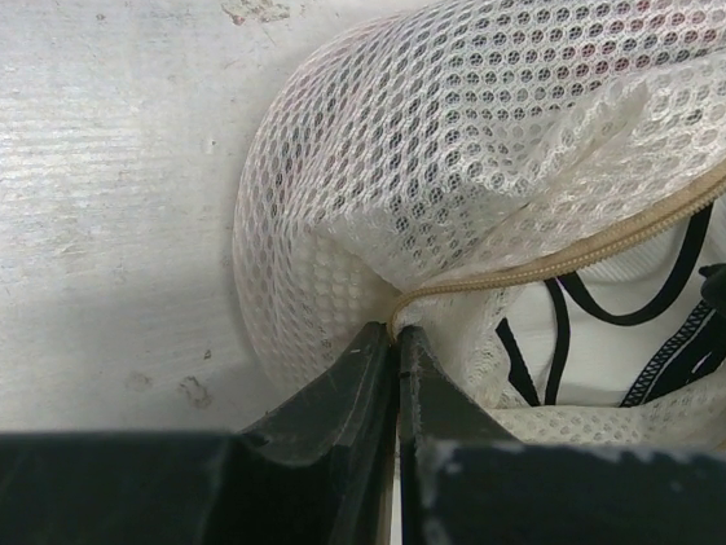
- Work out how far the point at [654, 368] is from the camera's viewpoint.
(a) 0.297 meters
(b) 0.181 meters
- (b) 0.181 meters
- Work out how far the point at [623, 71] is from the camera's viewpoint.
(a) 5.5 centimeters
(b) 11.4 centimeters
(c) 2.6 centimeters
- (b) 11.4 centimeters
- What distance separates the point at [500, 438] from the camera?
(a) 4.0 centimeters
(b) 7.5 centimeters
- (b) 7.5 centimeters
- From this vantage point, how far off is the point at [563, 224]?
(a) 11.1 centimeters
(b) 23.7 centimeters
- (a) 11.1 centimeters
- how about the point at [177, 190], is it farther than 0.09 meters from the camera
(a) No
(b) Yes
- (b) Yes
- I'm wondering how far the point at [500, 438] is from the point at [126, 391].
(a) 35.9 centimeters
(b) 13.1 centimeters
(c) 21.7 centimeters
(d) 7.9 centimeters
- (b) 13.1 centimeters
